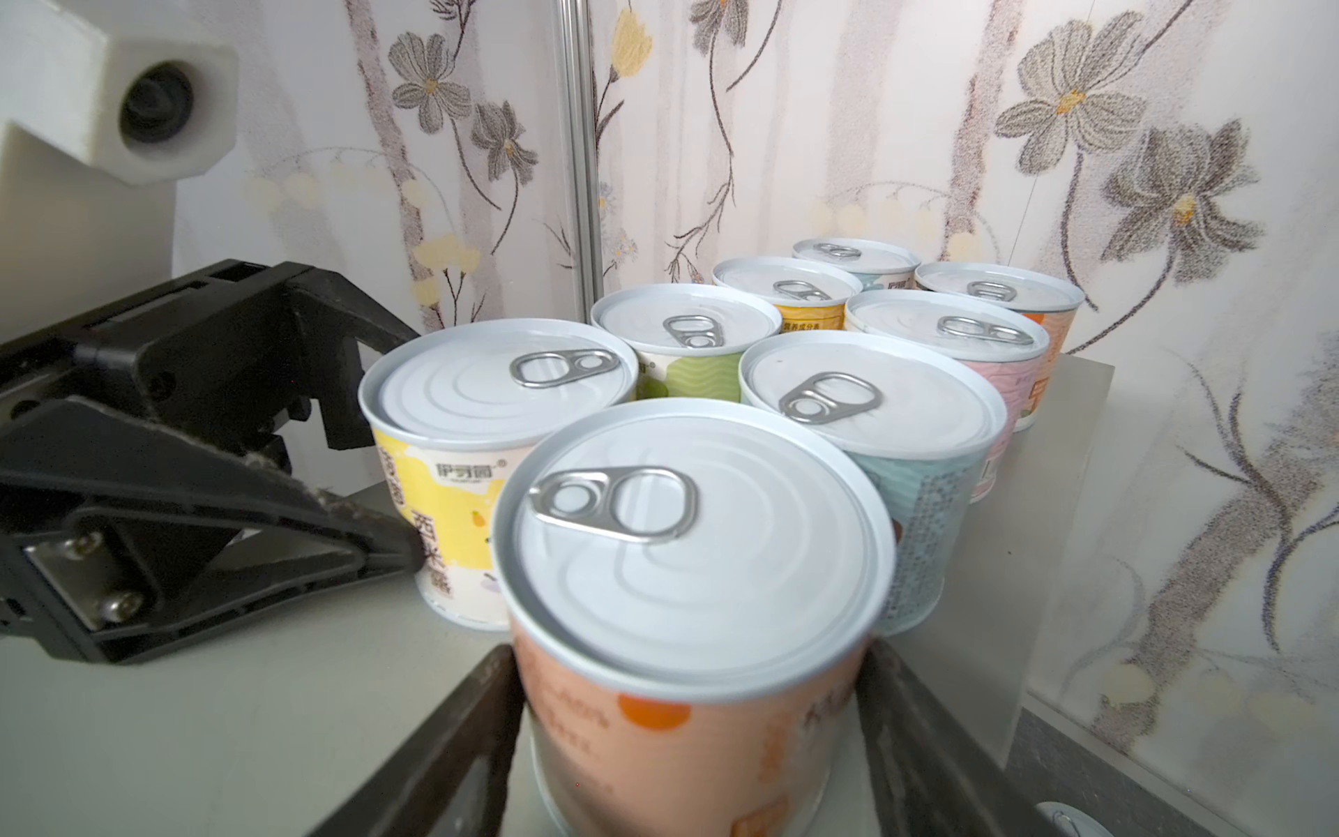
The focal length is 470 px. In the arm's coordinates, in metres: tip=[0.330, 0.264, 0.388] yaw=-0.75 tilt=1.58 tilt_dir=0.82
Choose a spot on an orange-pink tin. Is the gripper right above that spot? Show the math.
Orange-pink tin: pixel (689, 552)
Where the gripper would land: (682, 672)
Gap right in the image ≈ 0.001 m
Gap up in the image ≈ -0.004 m
Image right, in the arm's axes = (cos(yaw), sin(yaw)) = (cos(-0.75), sin(-0.75)) = (0.732, -0.682)
Image up, in the arm's axes = (-sin(yaw), cos(yaw)) = (0.682, 0.732)
Move = gap right × image right + gap up × image up = 0.001 × (0.732, -0.682) + (-0.004) × (0.682, 0.732) = (-0.002, -0.004) m
Goal = tip + move = (0.330, 0.264) + (-0.002, -0.004) = (0.328, 0.260) m
Distance to move = √((-0.002)² + (-0.004)²) = 0.004 m
Lined up (within 0.02 m)? 0.004 < 0.02, so yes
